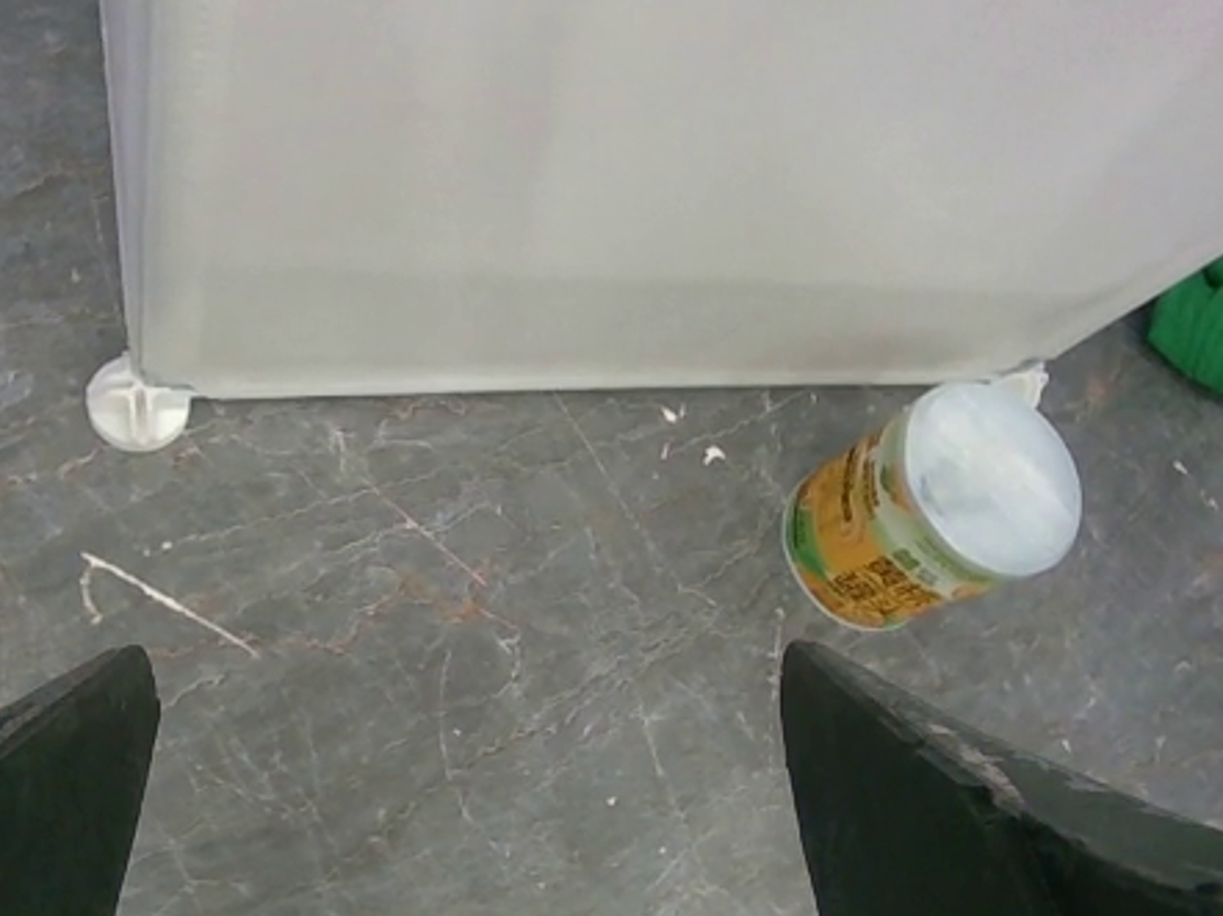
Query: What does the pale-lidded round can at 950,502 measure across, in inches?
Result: 2.8 inches
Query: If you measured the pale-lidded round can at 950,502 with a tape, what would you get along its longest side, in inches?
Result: Probably 4.4 inches.
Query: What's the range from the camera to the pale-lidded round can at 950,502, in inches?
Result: Maybe 15.0 inches.
